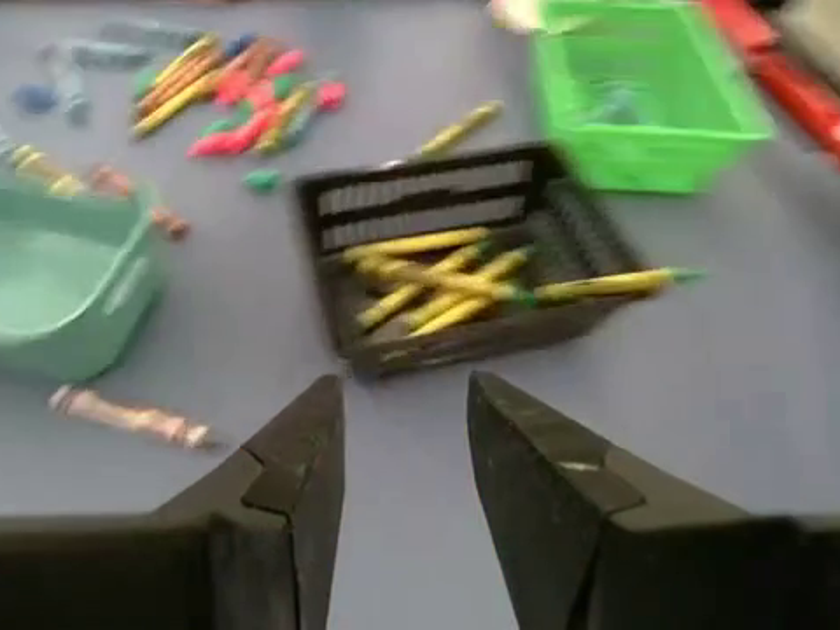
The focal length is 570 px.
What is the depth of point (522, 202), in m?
0.344
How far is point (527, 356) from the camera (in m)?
0.305
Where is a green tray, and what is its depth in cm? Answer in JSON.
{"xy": [637, 137], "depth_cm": 33.2}
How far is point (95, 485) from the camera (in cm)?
25.8
